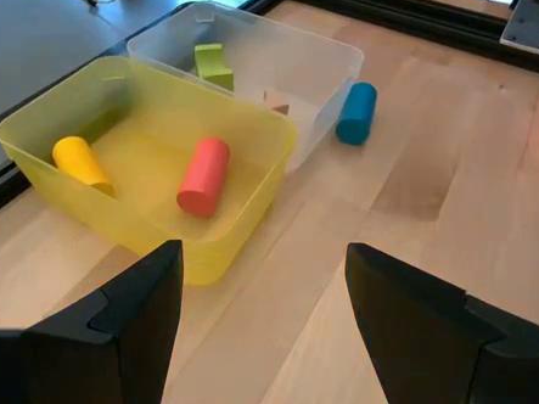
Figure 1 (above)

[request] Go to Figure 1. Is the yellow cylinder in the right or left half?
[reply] left
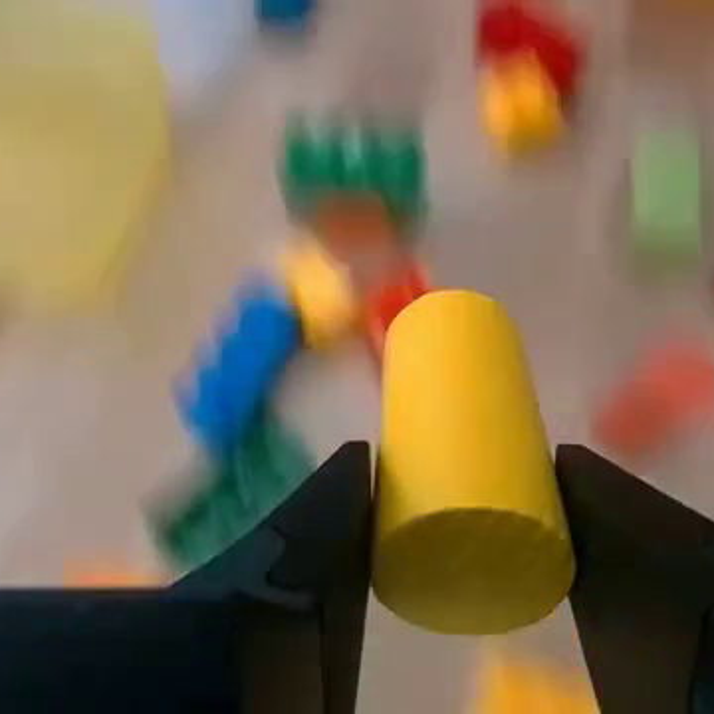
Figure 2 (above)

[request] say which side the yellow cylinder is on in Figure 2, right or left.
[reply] right
